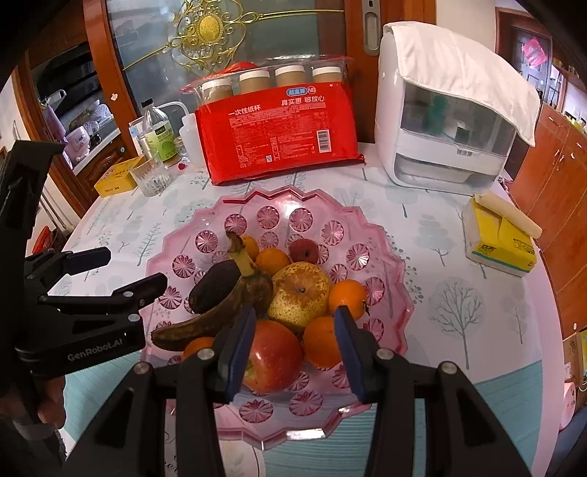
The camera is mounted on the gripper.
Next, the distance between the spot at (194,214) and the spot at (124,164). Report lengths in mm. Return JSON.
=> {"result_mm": 473}
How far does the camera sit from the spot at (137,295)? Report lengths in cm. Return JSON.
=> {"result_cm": 12.0}
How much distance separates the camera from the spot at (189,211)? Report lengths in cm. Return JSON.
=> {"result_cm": 37.7}
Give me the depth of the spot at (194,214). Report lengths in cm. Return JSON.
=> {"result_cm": 26.4}
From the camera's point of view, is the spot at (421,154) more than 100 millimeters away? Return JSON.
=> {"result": true}
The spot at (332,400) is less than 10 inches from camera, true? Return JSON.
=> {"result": true}
